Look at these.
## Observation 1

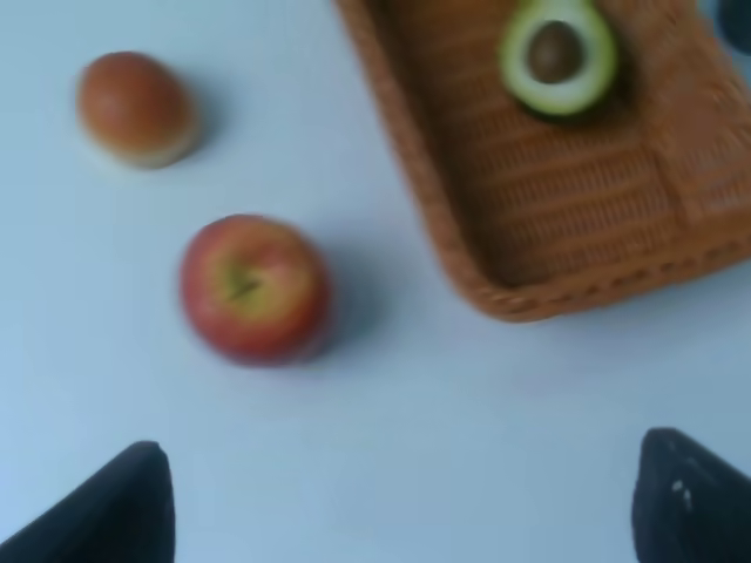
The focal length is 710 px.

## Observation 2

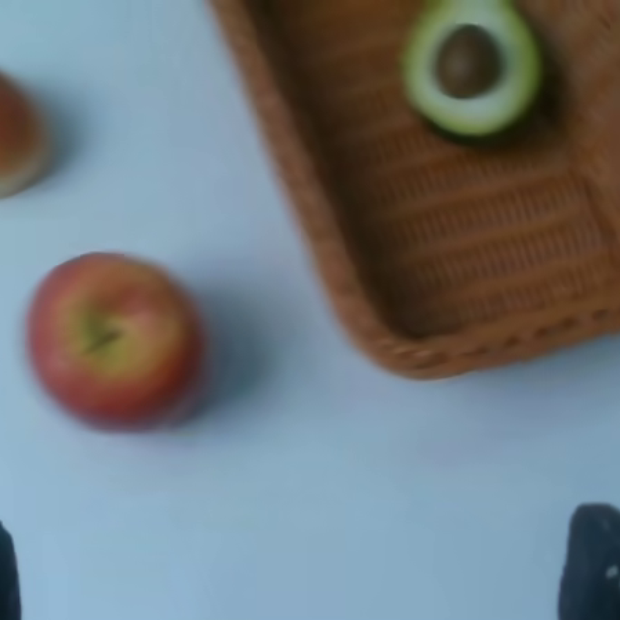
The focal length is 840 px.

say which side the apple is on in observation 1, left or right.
left

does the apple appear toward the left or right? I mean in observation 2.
left

